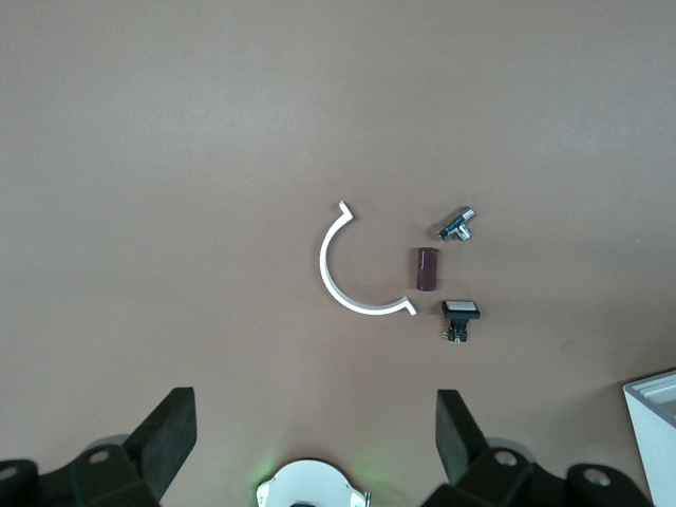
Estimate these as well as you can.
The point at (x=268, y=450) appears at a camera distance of 70.3 cm.
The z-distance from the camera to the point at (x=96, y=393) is 69.8 cm.
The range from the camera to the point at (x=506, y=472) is 9.9 cm.
